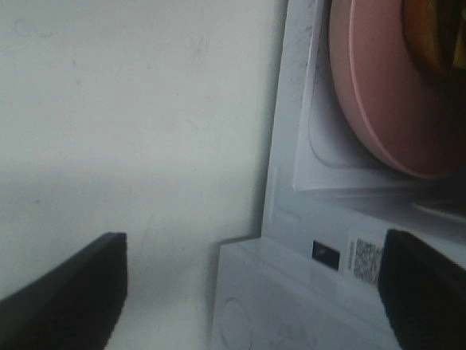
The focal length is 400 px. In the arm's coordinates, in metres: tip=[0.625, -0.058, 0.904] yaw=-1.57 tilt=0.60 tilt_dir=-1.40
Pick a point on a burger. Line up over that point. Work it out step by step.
Burger: at (446, 21)
Going straight down, the gripper lands at: (108, 151)
Offset right in the picture ~ 0.201 m
Offset up in the picture ~ 0.080 m
Picture right, in the arm's axes = (cos(yaw), sin(yaw)) = (cos(-1.57), sin(-1.57)) = (0.001, -1.000)
Picture up, in the arm's axes = (-sin(yaw), cos(yaw)) = (1.000, 0.001)
Move = offset right * picture right + offset up * picture up = 0.201 * (0.001, -1.000) + 0.080 * (1.000, 0.001) = (0.080, -0.201) m
Target = tip + move = (0.625, -0.058) + (0.080, -0.201) = (0.705, -0.259) m
Length of the move = sqrt(0.080**2 + (-0.201)**2) = 0.216 m
Lined up before moving (within 0.02 m)? 0.216 >= 0.02, so no
